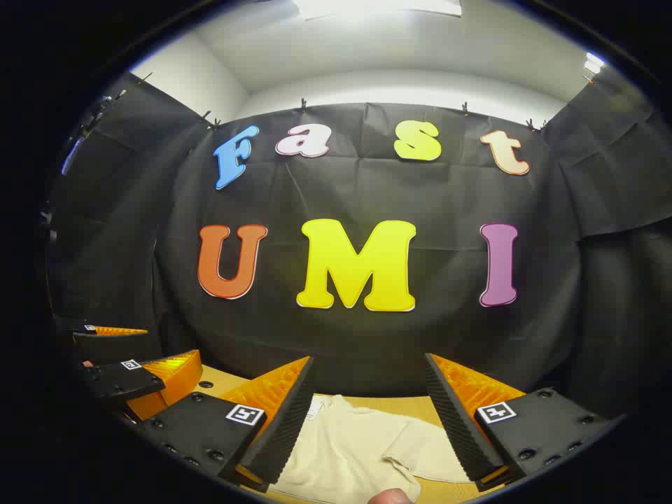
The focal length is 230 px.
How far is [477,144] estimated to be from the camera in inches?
28.12

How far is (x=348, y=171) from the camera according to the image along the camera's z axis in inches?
30.20

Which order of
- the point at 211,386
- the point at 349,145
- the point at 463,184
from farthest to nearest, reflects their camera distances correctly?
the point at 349,145, the point at 463,184, the point at 211,386

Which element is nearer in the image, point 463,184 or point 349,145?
point 463,184

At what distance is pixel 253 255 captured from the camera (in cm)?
75.1

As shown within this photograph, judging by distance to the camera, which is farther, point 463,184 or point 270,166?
point 270,166

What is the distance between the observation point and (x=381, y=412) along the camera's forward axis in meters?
0.468

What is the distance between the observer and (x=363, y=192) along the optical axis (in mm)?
737

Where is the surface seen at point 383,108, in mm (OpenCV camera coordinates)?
(184, -760, 826)

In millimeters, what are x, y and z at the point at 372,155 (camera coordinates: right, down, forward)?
(124, -420, 776)

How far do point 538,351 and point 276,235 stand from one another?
1.089 m

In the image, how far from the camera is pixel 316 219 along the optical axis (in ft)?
2.409

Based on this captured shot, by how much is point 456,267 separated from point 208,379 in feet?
3.119

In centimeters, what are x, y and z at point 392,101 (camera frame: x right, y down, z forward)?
(24.6, -87.9, 88.3)

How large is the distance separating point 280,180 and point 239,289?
472 mm

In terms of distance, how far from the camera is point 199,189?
0.868 meters

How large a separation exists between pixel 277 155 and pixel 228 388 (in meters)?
0.993

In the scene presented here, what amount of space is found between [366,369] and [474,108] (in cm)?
146.0

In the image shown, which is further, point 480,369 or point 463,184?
point 463,184

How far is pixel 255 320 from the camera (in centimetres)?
70.3

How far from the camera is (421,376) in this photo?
1.915 feet

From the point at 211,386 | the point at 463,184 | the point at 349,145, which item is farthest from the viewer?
the point at 349,145

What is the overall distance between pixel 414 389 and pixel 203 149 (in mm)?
1526
